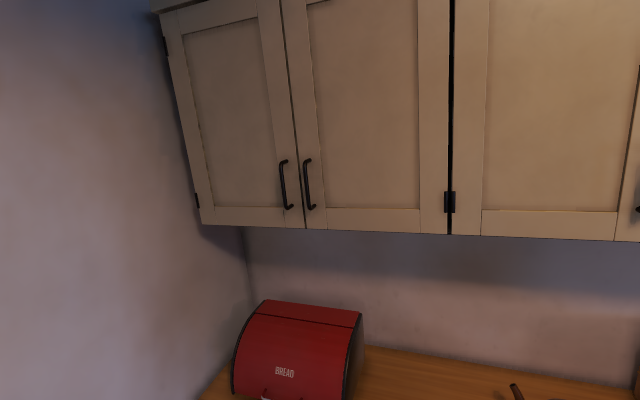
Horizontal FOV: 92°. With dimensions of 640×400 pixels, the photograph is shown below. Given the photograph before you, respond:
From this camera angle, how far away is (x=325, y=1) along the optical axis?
0.62 metres

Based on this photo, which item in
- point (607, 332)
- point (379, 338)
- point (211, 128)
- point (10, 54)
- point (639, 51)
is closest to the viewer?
point (639, 51)

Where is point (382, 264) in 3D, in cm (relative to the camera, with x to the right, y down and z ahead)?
(21.1, 21.8, 104.8)

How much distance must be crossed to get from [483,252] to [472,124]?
493mm

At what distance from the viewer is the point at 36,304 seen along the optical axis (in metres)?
0.60

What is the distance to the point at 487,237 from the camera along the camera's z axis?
907 mm

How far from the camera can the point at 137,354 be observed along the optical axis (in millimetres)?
807

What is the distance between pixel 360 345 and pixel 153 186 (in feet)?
2.63

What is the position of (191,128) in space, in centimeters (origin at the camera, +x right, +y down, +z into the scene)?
(-33.6, -18.7, 81.1)

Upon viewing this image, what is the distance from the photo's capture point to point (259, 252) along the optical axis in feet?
3.99

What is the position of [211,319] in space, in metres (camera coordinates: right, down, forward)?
(-0.373, 0.411, 1.069)

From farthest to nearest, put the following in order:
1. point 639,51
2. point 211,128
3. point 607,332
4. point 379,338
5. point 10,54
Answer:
point 379,338
point 607,332
point 211,128
point 10,54
point 639,51

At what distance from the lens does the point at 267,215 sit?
31.65 inches

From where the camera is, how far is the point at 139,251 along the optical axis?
31.94 inches

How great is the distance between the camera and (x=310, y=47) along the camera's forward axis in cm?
65.1

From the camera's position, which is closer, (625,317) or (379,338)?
(625,317)

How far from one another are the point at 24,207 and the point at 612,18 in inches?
41.76

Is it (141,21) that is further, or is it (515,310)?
(515,310)

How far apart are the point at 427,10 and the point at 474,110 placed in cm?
19.9

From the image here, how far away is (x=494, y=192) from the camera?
0.61 metres

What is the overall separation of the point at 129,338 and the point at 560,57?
3.591 feet

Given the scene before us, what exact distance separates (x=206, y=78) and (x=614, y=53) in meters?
0.80

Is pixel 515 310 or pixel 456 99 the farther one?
pixel 515 310
